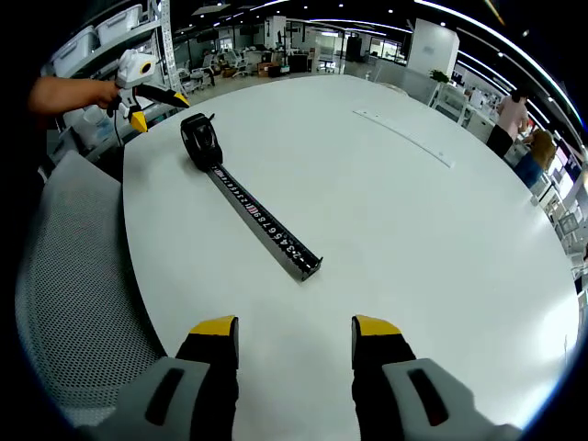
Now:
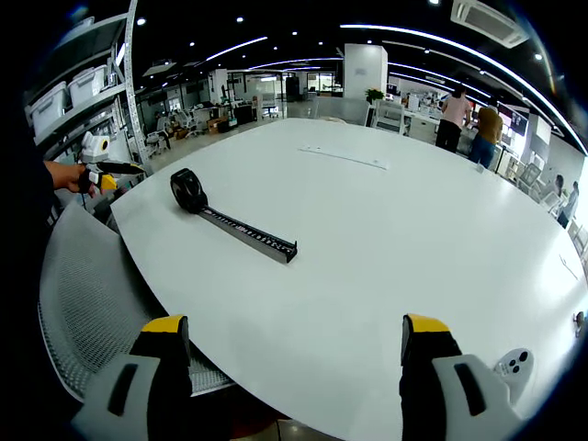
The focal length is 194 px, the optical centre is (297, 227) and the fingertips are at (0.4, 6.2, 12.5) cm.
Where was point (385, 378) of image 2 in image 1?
out of view
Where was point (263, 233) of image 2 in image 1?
[280, 226]
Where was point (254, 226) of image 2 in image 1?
[269, 211]
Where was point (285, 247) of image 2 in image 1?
[305, 259]
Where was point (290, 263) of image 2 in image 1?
[306, 282]
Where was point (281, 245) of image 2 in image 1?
[300, 254]
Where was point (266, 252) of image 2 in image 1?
[278, 256]
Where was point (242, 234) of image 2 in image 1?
[251, 219]
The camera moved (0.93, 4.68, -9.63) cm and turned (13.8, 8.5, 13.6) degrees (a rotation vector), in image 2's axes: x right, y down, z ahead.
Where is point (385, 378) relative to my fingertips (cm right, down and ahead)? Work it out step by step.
Same point in image 1: out of view, so can't triangulate
Estimated depth ≈ 14.3 cm
Right of the camera ≈ 9.3 cm
Down from the camera ≈ 15.9 cm
Offset = (right, down, depth) - fingertips = (9.3, 15.9, 14.3) - (0.4, 6.2, 12.5) = (8.9, 9.7, 1.8) cm
Between the fingers? no
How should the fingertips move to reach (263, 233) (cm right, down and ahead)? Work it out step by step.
Same point in image 1: (280, 226)
Lens distortion: small
Corrected for the turn = (280, 226) rotated by (-13.8, -8.5, -13.6) degrees = (256, 282)
Disparity in y = 282 - 233 = 49 px
Pixels from centre = 282 - 227 = 55 px
Depth = (focal length × move down - pixels from centre × move ahead) / disparity = (194 × 4.68 - 55 × (-9.63)) / 49 = (907.92 - (-529.65)) / 49 = 1437.57 / 49 = 29.3 cm
Right of the camera = (x - centre x) × depth / focal length = (263 - 297) × 29.3 / 194 = -5.1 cm
Down from the camera = (y - centre y) × depth / focal length = (233 - 227) × 29.3 / 194 = 0.9 cm
Offset = (right, down, depth) - fingertips = (-5.1, 0.9, 29.3) - (0.4, 6.2, 12.5) = (-5.5, -5.3, 16.8) cm
Between the fingers? no
